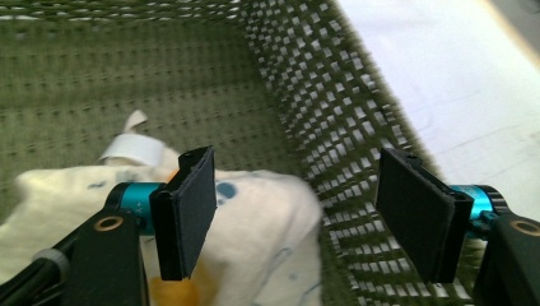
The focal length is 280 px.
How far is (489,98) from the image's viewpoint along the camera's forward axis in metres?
0.417

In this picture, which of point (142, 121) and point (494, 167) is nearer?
point (142, 121)

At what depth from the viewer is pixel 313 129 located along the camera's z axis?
220 mm

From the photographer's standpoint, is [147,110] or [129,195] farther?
[147,110]

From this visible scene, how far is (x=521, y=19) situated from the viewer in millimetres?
2228

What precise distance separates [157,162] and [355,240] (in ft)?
0.508

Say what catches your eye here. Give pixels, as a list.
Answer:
- cloth (254, 223)

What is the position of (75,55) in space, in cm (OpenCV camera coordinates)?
(-16.2, -8.1, 23.0)

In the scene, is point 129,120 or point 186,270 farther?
point 129,120

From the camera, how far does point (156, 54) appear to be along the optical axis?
255 mm

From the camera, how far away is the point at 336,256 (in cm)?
22.3

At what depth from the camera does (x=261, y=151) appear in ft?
0.804

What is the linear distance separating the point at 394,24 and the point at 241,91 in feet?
0.986

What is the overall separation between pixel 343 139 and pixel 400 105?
189mm

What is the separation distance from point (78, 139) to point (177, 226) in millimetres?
179

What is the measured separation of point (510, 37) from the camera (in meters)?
0.537

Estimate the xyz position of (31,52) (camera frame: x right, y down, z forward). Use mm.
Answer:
(-190, -79, 219)

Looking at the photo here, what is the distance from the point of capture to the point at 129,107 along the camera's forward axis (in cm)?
22.5
